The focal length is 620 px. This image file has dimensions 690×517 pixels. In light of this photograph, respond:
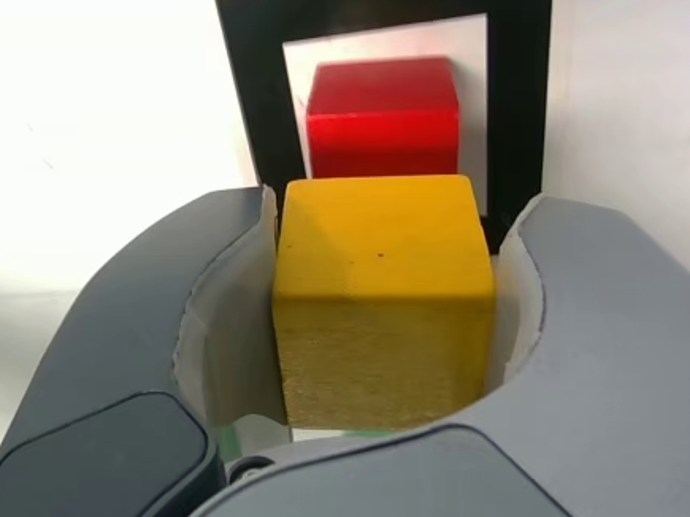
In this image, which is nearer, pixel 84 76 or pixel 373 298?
pixel 373 298

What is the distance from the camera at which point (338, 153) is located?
17.1cm

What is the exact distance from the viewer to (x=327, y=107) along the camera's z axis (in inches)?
6.68

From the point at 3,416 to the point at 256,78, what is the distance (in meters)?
0.238

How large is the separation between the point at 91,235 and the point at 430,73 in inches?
5.73

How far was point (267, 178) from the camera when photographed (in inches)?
8.72

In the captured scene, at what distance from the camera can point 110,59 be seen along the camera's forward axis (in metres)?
0.197

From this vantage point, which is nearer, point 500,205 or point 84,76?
point 84,76

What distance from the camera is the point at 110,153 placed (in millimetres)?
217

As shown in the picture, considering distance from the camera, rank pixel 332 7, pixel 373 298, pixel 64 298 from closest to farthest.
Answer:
pixel 373 298, pixel 332 7, pixel 64 298

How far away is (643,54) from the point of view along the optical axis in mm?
193

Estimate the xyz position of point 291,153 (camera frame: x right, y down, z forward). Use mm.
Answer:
(-19, -37, 215)

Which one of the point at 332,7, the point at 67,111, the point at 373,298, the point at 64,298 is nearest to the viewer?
the point at 373,298

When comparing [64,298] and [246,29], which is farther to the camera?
[64,298]

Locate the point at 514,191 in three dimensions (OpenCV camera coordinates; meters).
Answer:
(0.058, -0.023, 0.221)

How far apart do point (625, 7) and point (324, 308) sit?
0.137 metres

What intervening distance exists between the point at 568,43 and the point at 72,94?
161 mm

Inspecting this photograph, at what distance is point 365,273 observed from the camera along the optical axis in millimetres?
115

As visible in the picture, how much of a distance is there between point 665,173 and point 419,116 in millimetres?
101

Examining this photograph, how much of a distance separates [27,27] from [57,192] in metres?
0.063

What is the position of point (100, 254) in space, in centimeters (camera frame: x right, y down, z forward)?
(-10.0, -0.2, 24.5)

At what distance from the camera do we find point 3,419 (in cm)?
31.5

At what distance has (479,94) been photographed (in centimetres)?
20.1
